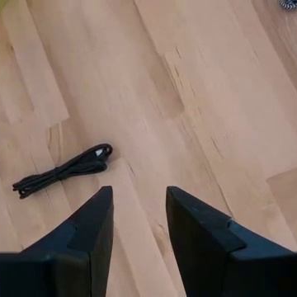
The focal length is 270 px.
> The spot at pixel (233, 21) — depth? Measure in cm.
31.6
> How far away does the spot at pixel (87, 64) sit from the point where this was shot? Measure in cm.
34.9
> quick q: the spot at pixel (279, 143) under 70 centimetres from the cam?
yes
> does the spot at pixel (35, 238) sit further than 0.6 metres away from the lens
no
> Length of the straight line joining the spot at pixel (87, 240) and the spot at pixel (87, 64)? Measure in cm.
32.4
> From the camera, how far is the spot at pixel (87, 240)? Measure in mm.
61
